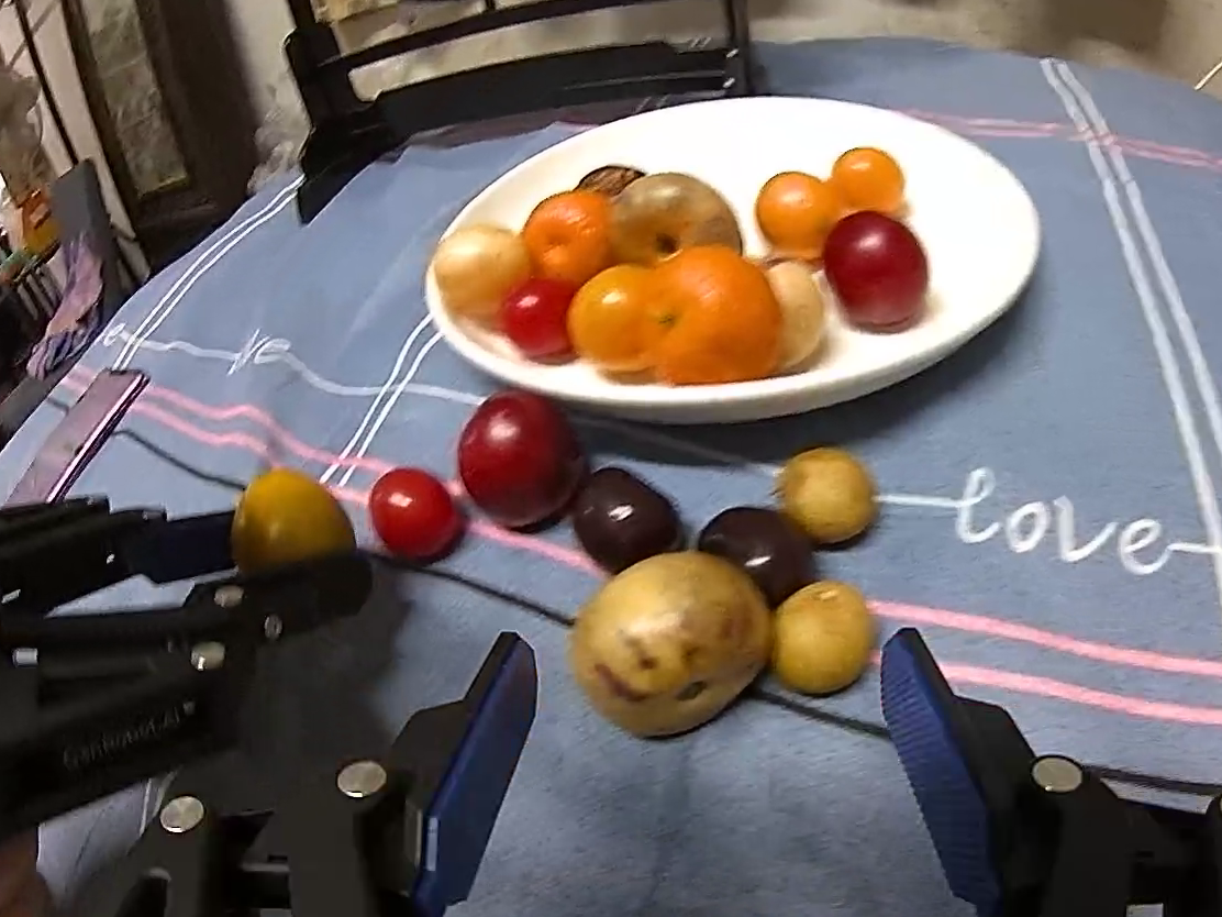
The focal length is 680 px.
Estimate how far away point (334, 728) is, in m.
0.165
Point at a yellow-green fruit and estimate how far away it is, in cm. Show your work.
Location: (822, 649)
Edge pixels: (824, 582), (824, 694)
Size in pixels = 694 - 582 = 112 px
True size: about 2.6 cm
Depth = focal length * true size / size in pixels = 680 * 2.6 / 112 = 15.8 cm
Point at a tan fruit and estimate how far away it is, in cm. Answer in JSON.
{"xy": [480, 262], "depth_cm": 23.1}
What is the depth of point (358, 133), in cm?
45.4
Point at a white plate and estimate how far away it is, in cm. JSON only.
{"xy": [975, 222], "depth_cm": 25.9}
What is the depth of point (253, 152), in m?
1.156
